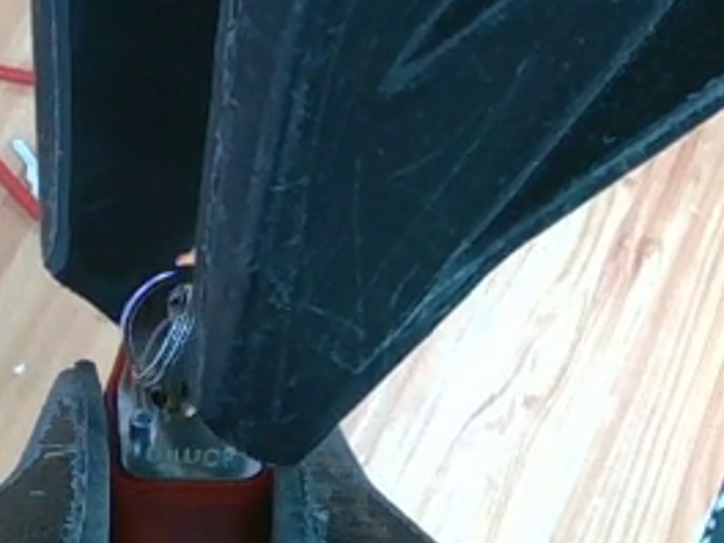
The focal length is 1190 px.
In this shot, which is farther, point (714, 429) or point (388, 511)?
point (714, 429)

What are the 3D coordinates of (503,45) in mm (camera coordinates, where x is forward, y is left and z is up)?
(91, -10, 17)

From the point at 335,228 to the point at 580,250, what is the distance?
1.198 feet

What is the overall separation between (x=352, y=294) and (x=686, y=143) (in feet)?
1.292

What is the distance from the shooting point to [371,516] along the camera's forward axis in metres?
0.101

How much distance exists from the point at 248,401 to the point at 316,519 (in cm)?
1.1

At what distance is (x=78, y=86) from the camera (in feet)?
0.351

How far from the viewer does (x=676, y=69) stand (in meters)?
0.103

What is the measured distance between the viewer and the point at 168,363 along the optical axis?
120 mm

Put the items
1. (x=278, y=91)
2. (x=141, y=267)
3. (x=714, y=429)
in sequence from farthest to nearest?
(x=714, y=429) > (x=141, y=267) > (x=278, y=91)

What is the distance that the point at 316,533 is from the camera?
0.314ft

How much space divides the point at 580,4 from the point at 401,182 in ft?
0.064

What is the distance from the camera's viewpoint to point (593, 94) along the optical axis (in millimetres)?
101

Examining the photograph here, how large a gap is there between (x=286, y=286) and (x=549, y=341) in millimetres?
353

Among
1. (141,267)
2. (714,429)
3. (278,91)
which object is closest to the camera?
(278,91)

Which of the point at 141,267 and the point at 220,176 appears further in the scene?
the point at 141,267

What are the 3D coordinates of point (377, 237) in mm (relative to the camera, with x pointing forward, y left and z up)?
(93, -1, 3)

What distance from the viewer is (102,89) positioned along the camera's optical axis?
0.109m

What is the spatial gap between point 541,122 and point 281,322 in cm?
2.7

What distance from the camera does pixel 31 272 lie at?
0.402 m

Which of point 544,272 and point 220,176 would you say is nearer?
point 220,176

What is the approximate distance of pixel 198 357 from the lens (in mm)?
102

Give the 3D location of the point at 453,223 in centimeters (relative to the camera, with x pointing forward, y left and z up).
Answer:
(9.8, -0.7, 0.4)
